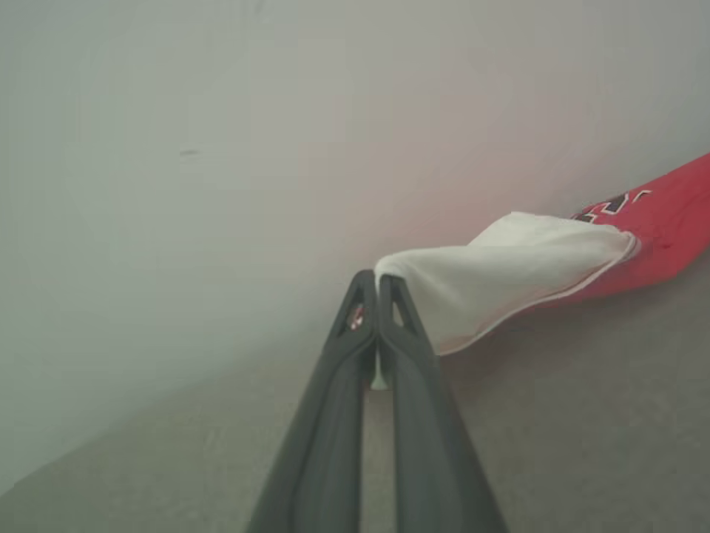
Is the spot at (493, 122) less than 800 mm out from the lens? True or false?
true
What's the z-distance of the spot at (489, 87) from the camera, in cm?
35.9 cm from the camera.
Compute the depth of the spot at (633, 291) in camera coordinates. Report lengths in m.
I'd say 0.234 m.
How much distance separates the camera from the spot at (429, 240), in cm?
I'd estimate 43.8 cm.
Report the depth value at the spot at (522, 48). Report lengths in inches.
Depth: 13.5 in.
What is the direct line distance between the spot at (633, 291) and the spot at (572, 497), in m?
Best guess: 0.153 m.
